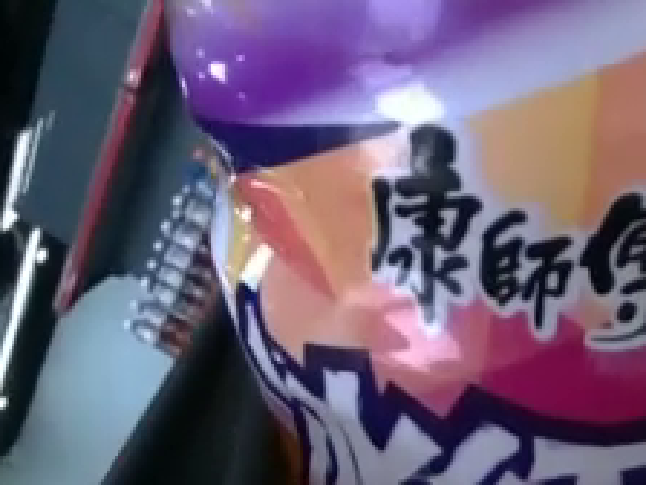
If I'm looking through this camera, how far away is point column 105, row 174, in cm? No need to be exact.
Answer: Approximately 224 cm
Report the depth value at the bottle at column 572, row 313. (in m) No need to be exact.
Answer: Approximately 0.07 m
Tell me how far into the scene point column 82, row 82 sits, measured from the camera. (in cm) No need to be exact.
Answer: Approximately 226 cm
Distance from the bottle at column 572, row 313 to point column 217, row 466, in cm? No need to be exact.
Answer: Approximately 4 cm
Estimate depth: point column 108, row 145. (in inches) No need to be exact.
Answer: Approximately 87 in
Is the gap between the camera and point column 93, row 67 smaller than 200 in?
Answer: Yes
